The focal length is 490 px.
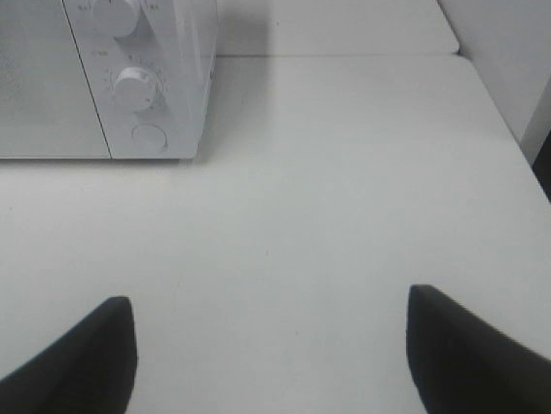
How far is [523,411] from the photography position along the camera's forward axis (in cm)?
7.4

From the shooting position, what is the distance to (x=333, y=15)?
2.619ft

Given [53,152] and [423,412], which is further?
[53,152]

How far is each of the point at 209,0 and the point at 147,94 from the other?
23.5 cm

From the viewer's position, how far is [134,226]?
1.570 feet

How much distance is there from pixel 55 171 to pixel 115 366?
48.1cm

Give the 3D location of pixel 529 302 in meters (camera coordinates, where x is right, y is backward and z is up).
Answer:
(0.217, -0.429, -0.082)

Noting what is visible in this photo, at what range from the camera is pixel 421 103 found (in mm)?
632

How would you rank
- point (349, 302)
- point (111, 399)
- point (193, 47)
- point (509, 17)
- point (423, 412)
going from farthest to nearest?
point (509, 17) → point (193, 47) → point (349, 302) → point (423, 412) → point (111, 399)

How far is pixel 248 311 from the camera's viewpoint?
16.37 inches

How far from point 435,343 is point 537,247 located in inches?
16.69

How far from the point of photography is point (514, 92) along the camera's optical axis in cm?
58.4

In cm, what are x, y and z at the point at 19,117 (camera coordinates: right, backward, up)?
(-25.7, -48.6, 9.0)

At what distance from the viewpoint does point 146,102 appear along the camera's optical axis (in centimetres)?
45.2

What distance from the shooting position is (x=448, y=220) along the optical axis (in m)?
0.492

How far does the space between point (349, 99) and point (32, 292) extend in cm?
43.1

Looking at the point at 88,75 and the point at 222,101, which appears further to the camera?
the point at 222,101

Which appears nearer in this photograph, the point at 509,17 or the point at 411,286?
the point at 411,286

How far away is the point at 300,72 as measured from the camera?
67.8cm

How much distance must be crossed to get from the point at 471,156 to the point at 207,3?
0.364m

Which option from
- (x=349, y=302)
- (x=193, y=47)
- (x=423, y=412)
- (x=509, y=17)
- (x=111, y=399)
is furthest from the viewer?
(x=509, y=17)

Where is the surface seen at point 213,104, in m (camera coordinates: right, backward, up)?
(-0.080, -0.622, 0.132)

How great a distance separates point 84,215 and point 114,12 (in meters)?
0.201
